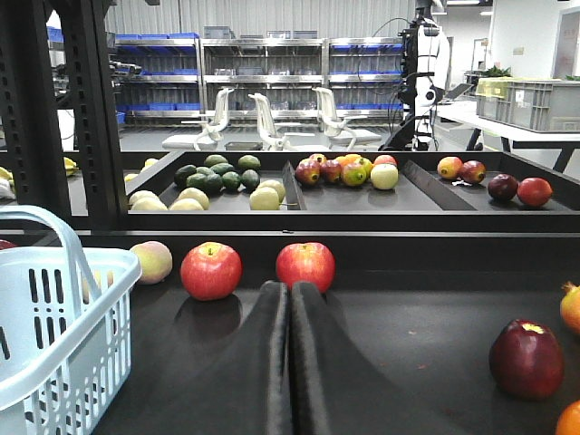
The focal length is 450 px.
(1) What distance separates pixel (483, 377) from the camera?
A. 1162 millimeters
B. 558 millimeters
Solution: B
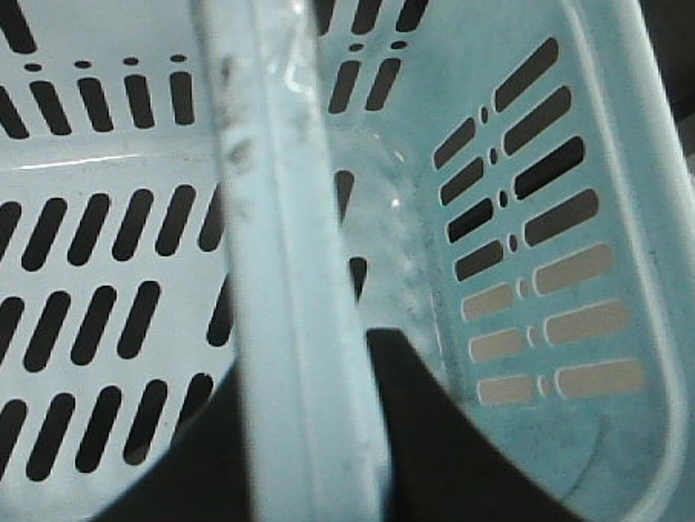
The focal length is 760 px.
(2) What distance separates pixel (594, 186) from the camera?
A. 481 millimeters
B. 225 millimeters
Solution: B
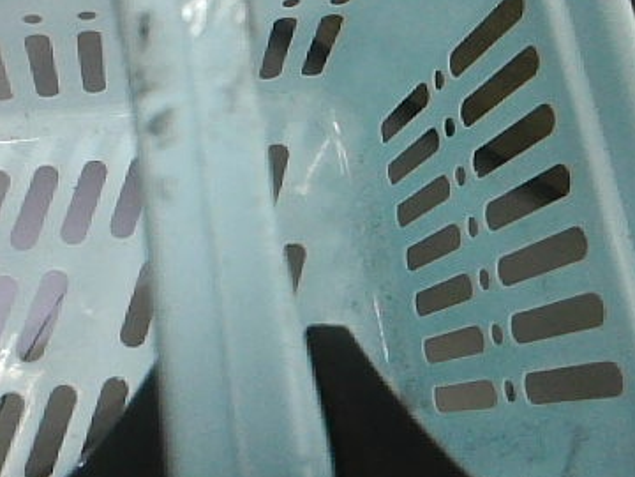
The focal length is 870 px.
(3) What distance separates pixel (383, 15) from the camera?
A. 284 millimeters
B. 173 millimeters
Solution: A
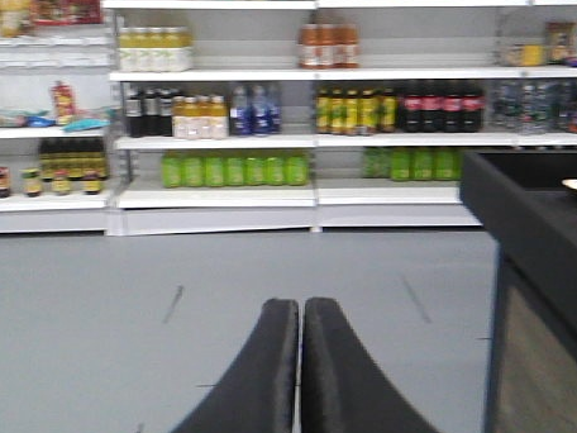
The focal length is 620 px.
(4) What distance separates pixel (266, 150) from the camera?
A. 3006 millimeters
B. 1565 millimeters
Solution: A
